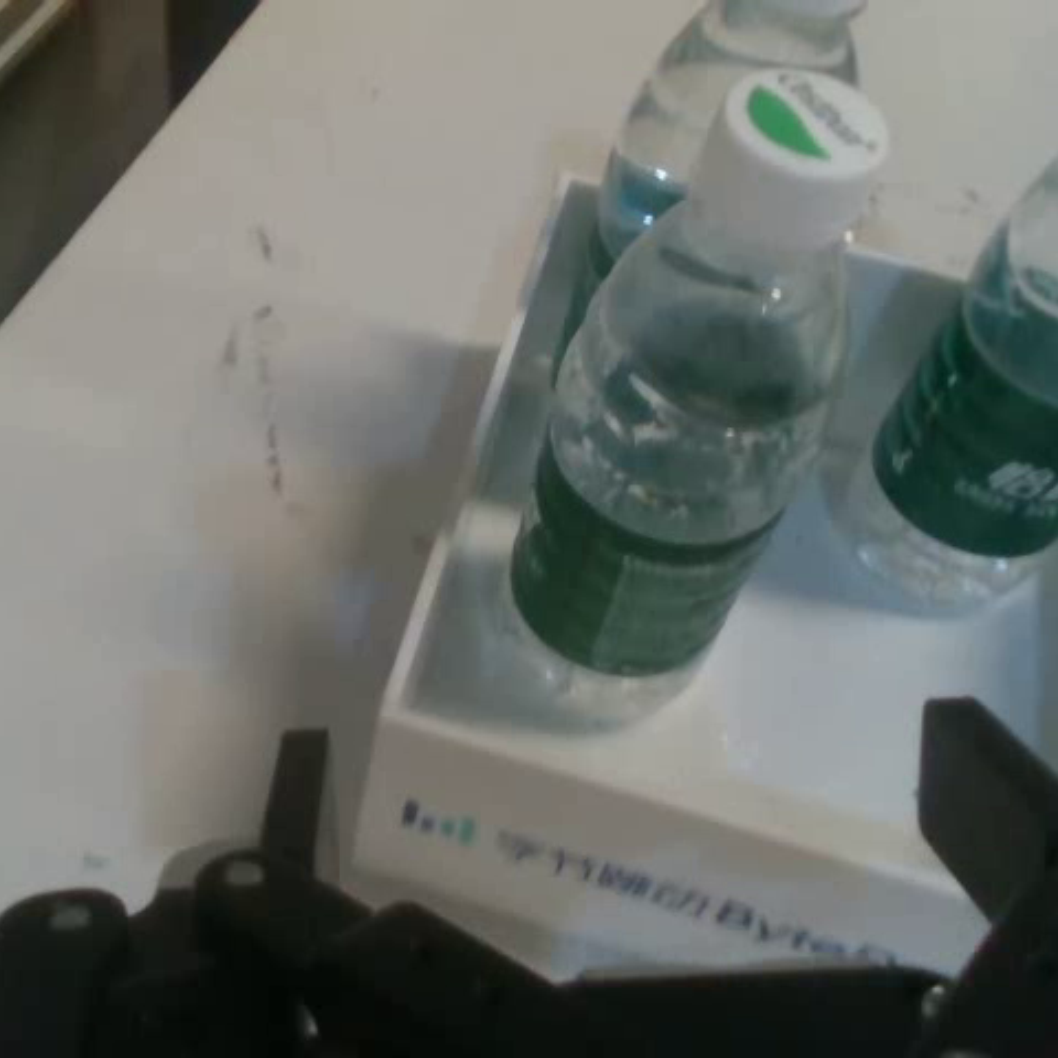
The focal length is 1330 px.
The real-world width of the bottle located at <695, 386> is close to 6 centimetres.
Along the camera's viewing axis, the bottle located at <695, 386> is 27 centimetres out.
Going straight from the bottle located at <695, 386> to the tray located at <735, 827> covers 9 centimetres.
